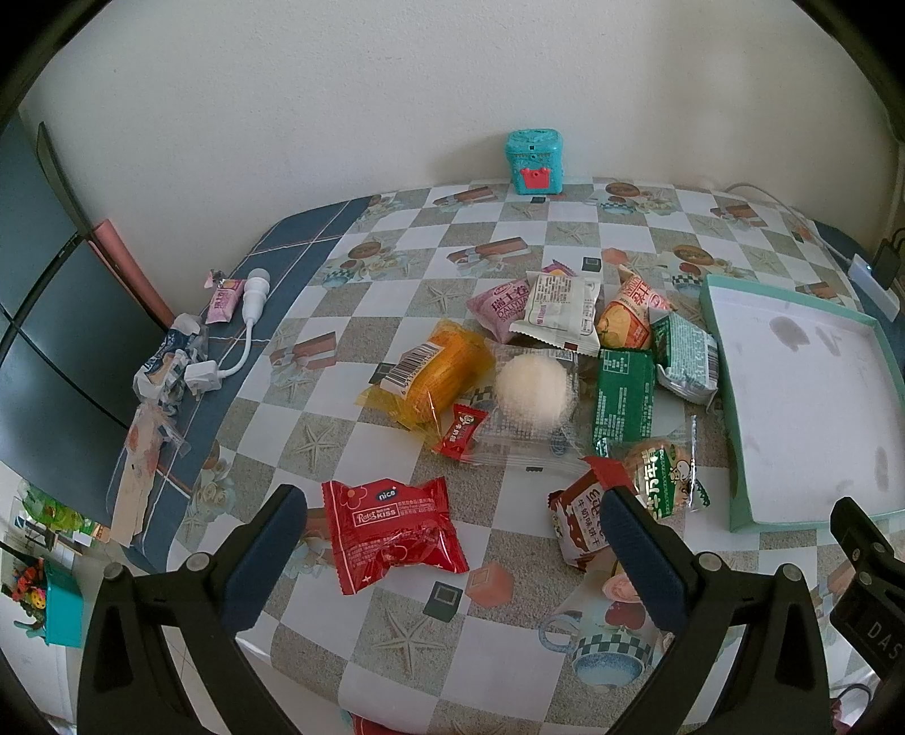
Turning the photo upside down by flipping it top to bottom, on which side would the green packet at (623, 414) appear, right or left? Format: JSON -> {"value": "right"}
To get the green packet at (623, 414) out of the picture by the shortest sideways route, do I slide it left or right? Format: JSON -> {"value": "right"}
